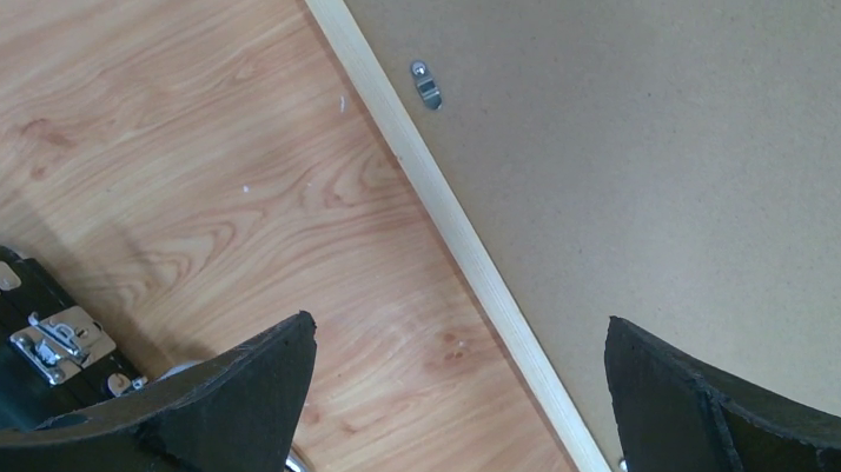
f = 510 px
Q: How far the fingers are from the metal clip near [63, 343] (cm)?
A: approx. 19.6 centimetres
